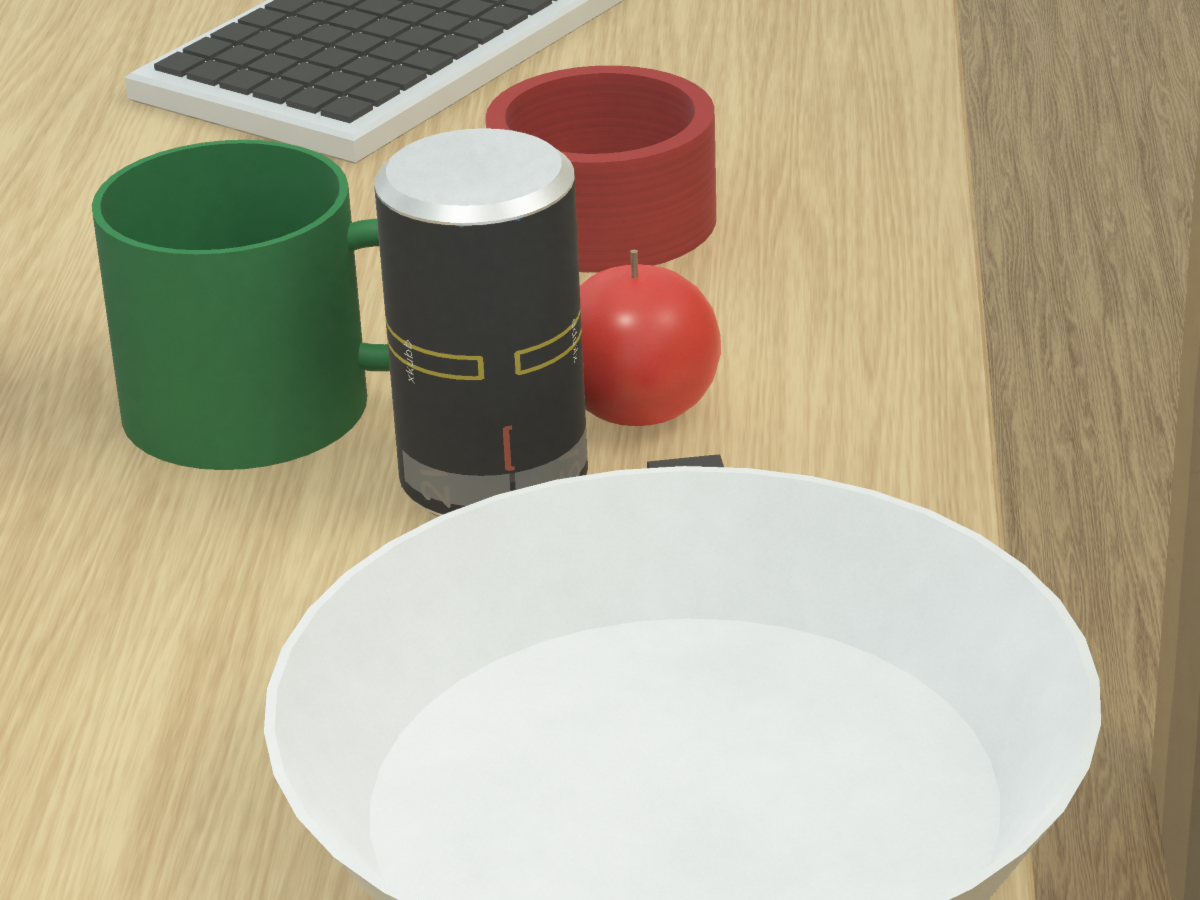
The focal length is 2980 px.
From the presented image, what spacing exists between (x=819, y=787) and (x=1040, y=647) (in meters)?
0.078

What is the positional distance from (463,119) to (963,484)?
0.363 meters

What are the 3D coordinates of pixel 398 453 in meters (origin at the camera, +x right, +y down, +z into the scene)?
(-0.069, 0.001, 1.028)

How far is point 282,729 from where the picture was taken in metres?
0.854

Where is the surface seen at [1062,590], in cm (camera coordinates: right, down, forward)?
(40.4, 12.3, 260.4)

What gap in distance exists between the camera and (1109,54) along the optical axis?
357.0 centimetres

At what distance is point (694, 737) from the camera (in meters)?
0.907

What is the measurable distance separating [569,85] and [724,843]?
44.8 cm

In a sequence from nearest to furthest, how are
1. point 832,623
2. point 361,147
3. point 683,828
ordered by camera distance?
1. point 683,828
2. point 832,623
3. point 361,147

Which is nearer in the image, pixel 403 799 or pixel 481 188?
pixel 403 799

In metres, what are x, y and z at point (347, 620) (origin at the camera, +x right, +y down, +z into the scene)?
(-0.077, 0.052, 0.909)

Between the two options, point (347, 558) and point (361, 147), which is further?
point (361, 147)

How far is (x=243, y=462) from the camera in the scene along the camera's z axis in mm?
1056

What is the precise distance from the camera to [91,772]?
35.81 inches

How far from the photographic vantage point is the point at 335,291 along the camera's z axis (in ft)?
3.438

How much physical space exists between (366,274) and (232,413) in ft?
0.496

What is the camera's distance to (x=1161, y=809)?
2312 millimetres

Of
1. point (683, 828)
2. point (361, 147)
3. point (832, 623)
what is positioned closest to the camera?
point (683, 828)

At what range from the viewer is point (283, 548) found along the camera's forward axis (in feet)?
3.323

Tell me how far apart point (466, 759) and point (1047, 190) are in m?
2.454

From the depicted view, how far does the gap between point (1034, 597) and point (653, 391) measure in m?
0.196

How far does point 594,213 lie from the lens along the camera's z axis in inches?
45.73

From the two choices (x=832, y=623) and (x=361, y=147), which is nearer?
(x=832, y=623)
